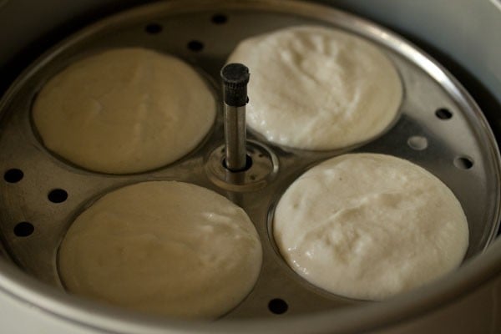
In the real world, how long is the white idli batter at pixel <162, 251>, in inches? ~3.0 inches.
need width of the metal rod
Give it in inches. ~0.3 inches.
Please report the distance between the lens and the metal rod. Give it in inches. ~16.1 inches.
